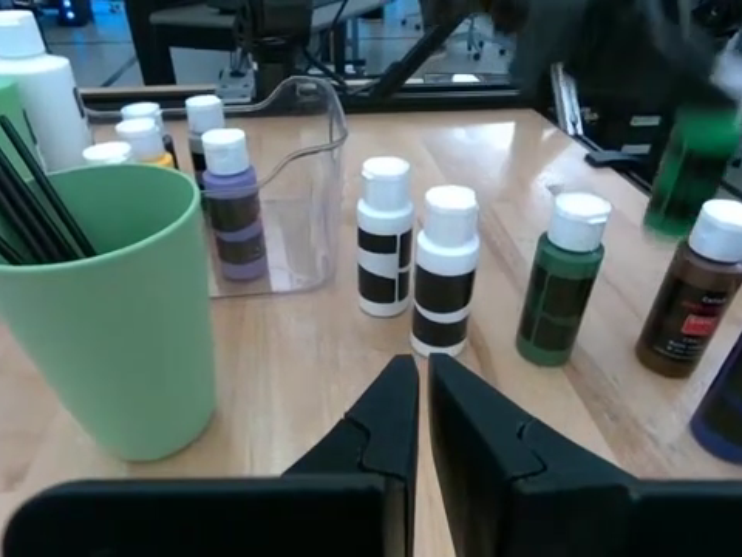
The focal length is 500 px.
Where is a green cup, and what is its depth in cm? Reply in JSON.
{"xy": [105, 302], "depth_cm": 17.6}
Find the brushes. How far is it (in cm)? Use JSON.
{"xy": [6, 177], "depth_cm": 19.8}
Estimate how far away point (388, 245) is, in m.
0.299
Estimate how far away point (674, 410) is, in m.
0.269
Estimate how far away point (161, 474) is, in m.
0.236
